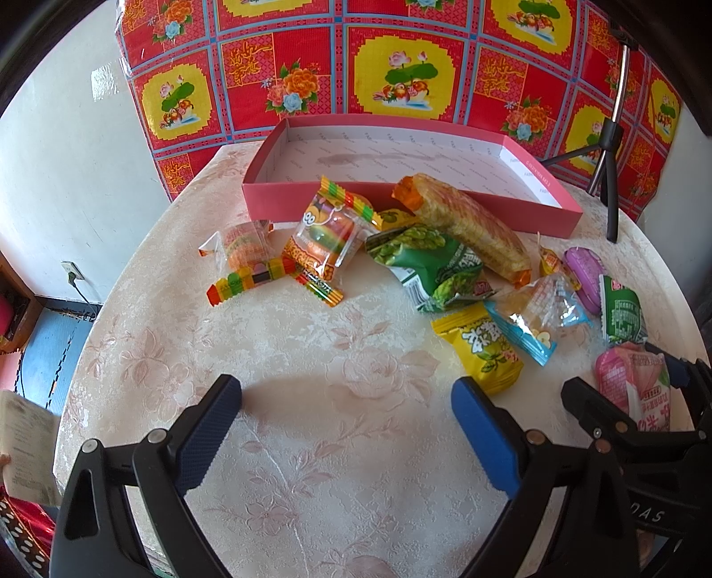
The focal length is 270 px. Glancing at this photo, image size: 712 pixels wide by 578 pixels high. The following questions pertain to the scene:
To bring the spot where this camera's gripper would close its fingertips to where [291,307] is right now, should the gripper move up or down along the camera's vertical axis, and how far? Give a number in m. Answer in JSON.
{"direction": "up", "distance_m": 0.032}

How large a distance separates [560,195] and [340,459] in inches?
10.99

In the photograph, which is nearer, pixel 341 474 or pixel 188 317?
pixel 341 474

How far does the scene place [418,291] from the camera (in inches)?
4.90

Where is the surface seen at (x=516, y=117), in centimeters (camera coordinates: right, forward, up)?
(21.4, 22.7, 23.0)

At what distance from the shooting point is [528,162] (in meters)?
0.223

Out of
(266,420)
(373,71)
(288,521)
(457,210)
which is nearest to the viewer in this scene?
(288,521)

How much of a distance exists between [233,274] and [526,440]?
0.147 metres

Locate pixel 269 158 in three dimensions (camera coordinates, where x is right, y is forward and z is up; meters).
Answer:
(-0.068, 0.214, 0.130)

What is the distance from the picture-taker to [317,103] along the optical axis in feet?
0.834

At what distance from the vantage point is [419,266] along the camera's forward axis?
0.376ft

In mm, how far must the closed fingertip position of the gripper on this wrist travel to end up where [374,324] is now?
29

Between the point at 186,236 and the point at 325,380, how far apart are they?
0.147m

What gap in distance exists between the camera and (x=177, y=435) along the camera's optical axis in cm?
6.2

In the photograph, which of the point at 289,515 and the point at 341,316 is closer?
the point at 289,515

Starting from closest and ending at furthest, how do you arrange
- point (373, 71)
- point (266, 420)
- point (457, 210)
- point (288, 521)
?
point (288, 521)
point (266, 420)
point (457, 210)
point (373, 71)

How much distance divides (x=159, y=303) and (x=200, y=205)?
0.335 ft

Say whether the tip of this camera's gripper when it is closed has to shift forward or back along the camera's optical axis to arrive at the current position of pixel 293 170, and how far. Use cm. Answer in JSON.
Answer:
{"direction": "forward", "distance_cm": 9.3}

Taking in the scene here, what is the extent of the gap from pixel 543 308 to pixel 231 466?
158mm

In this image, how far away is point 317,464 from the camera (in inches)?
3.67

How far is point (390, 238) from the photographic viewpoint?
0.122 metres

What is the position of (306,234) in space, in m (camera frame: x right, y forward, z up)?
(-0.020, 0.139, 0.036)

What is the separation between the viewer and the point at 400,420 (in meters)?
0.105

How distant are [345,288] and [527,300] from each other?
9.6cm

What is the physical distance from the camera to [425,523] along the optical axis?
7.7 centimetres

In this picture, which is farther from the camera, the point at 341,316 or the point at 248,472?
the point at 341,316

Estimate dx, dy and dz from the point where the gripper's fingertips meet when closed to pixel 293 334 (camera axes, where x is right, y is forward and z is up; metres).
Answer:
(-0.024, -0.002, 0.019)
